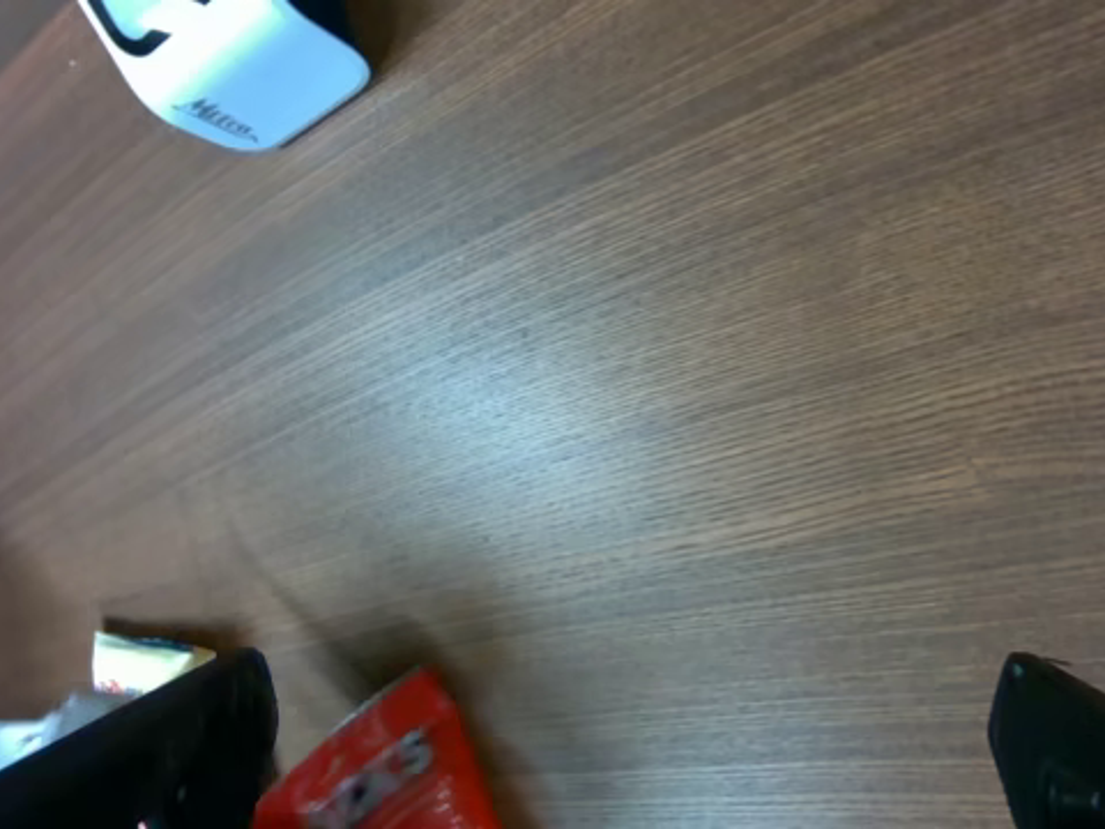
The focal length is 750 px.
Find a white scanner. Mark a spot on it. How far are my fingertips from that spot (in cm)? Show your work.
Where the fingertips would meet: at (631, 687), depth ≈ 9.5 cm
White scanner: at (242, 67), depth ≈ 29.7 cm
Forward = object depth − fingertip depth = 29.7 − 9.5 = 20.2 cm
Right of the fingertips ≈ -15.6 cm
Down from the fingertips ≈ -17.3 cm
Straight-line distance = √(forward² + right² + down²) = √(20.2² + (-15.6)² + (-17.3)²) = 30.8 cm
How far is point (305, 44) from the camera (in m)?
0.297
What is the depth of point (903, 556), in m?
0.257
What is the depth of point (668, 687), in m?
0.301
